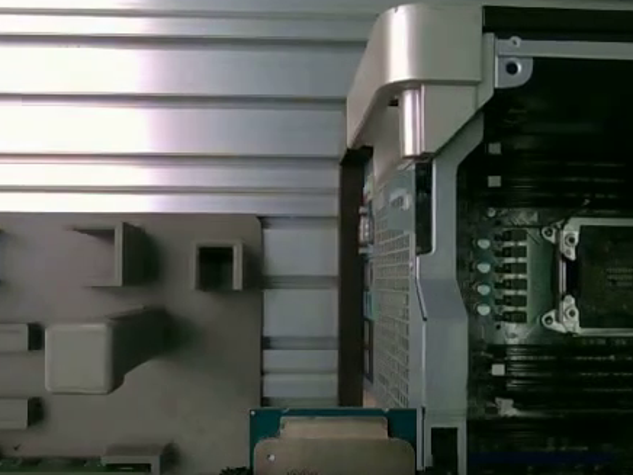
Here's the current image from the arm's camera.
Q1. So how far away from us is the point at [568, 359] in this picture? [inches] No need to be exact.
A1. about 14 in

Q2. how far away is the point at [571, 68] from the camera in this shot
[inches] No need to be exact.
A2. about 9 in

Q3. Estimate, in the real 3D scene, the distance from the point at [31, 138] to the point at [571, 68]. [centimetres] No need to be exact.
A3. about 32 cm

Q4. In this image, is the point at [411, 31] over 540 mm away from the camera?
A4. no

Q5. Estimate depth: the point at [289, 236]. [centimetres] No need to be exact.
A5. about 38 cm

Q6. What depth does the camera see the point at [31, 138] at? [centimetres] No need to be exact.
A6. about 38 cm

